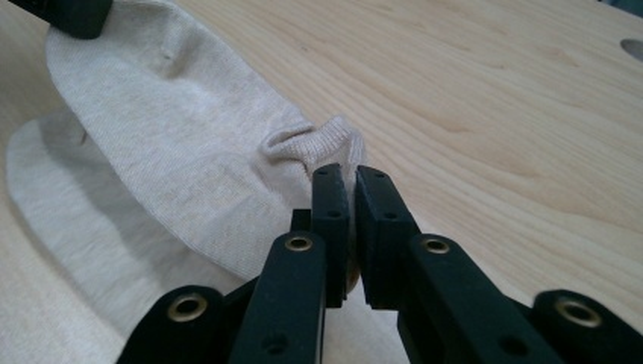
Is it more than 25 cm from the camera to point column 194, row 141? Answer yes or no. No.
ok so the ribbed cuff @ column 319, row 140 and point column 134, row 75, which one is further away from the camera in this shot Point column 134, row 75 lies farther out.
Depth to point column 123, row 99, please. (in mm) Somewhere near 142 mm.
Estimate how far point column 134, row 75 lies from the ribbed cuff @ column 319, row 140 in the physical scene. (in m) Around 0.097 m, point to point.
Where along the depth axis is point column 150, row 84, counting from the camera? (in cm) The depth is 15.4 cm.
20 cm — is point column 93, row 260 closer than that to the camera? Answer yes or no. Yes.
